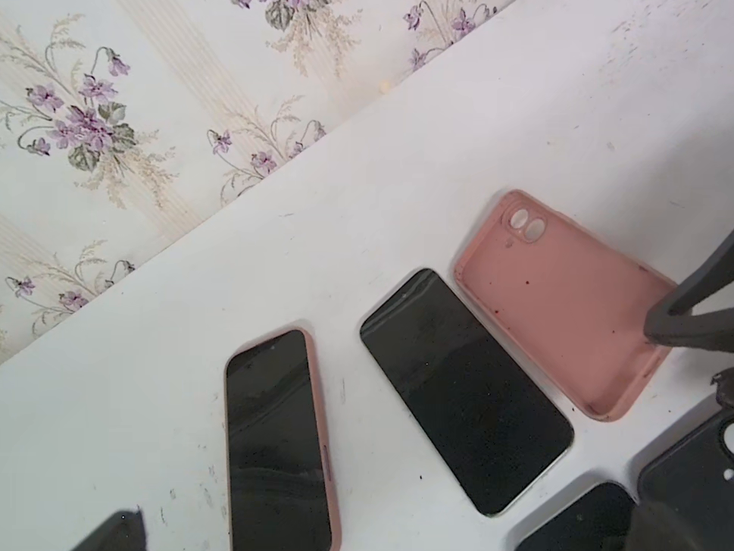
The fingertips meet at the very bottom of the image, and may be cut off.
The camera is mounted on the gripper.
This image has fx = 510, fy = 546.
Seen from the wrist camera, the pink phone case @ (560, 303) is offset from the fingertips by 0.110 m right.
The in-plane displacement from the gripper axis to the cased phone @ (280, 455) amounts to 0.074 m left and 0.185 m down.
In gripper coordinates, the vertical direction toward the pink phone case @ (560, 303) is down.
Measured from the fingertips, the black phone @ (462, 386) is 0.233 m away.
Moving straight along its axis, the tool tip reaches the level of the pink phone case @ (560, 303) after 0.215 m.
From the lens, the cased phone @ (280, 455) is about 0.345 m away.
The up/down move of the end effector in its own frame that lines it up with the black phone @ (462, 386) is 0.131 m down.
